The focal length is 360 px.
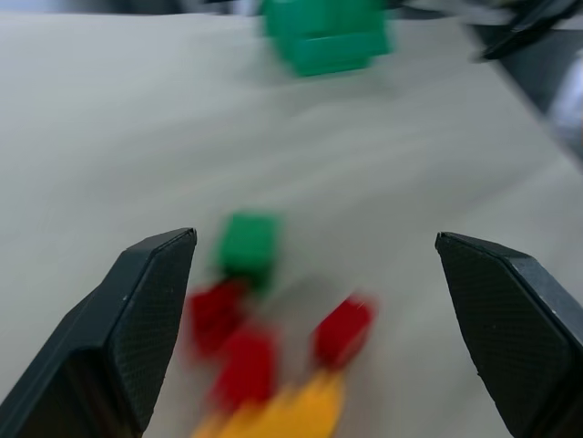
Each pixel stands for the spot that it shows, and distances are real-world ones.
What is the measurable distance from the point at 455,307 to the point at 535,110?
1.190 ft

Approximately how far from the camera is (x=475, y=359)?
3.25 inches

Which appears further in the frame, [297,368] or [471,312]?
[297,368]

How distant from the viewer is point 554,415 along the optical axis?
0.201 ft

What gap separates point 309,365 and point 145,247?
0.376ft

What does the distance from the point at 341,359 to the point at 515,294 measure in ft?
0.341

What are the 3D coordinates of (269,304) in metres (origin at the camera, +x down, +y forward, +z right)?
(0.046, 0.195, -0.012)

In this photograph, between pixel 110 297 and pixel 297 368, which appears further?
pixel 297 368

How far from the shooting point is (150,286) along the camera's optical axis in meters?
0.070

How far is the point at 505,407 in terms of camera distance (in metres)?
0.071

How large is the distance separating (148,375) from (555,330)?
74 millimetres

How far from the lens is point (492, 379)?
75 mm

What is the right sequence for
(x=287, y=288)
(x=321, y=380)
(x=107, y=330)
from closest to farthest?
(x=107, y=330) < (x=321, y=380) < (x=287, y=288)

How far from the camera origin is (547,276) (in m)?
0.070

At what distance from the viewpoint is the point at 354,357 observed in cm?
16.6

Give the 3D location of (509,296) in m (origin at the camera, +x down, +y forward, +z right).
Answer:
(0.015, 0.070, 0.043)

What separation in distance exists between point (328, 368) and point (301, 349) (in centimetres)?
1.9

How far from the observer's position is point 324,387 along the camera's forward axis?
0.472ft

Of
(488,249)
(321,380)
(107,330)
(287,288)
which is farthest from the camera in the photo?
(287,288)

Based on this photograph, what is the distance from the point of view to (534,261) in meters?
0.074

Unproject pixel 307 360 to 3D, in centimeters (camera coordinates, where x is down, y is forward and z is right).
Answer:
(6.6, 16.9, 0.7)

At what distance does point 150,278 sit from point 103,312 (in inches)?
0.45

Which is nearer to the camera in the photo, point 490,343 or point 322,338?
point 490,343
